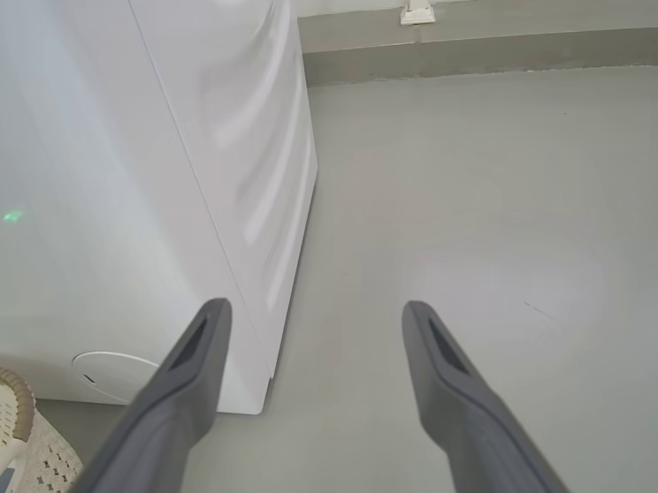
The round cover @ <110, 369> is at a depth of 0.32 m.
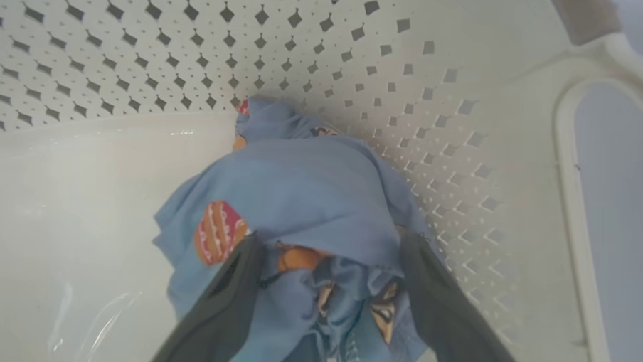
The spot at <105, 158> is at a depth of 0.16 m.
